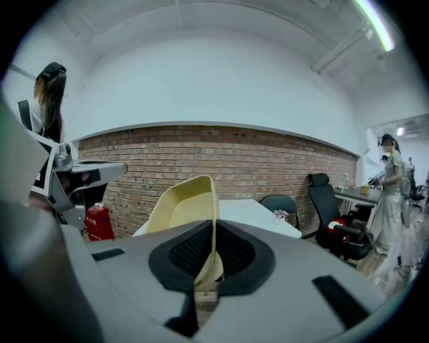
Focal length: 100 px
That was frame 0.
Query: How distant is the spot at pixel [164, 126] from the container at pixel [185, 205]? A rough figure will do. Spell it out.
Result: Thirty-seven inches
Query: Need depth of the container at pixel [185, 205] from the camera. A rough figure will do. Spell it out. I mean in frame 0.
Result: Seven inches
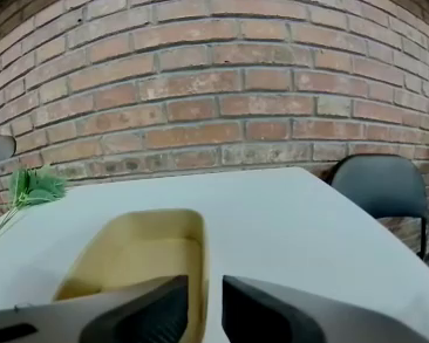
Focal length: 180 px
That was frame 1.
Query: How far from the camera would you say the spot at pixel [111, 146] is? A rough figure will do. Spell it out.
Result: Sixteen inches
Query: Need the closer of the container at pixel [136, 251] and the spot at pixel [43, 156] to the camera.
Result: The container at pixel [136, 251]
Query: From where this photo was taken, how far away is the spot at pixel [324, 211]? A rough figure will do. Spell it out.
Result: Ten inches
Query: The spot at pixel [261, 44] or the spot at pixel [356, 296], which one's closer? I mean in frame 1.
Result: The spot at pixel [356, 296]
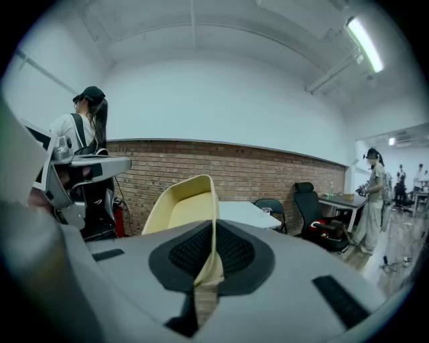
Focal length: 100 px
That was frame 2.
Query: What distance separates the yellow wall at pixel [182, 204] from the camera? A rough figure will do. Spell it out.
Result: Seven inches
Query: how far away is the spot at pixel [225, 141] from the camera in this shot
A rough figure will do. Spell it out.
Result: Forty-one inches
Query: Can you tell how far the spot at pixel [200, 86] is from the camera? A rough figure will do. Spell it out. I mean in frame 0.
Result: Twenty-nine inches
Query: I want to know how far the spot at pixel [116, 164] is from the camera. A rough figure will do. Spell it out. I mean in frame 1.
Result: Seventeen inches
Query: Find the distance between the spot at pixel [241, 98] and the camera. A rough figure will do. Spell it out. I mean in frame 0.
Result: Thirty inches
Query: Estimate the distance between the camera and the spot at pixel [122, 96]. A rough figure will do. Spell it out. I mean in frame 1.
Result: Fifteen inches
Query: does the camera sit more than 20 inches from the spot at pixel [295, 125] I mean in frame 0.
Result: Yes
